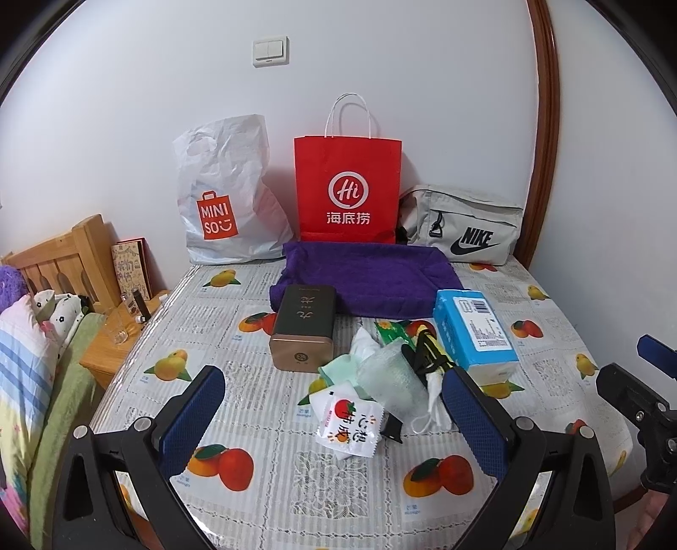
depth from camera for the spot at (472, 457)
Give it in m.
0.23 metres
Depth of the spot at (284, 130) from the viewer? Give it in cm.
55 centimetres
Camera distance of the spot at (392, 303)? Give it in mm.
421 millimetres
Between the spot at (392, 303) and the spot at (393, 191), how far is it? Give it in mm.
266 millimetres
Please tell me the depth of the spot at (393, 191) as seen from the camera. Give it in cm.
53 centimetres
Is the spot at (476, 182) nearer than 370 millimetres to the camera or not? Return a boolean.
false
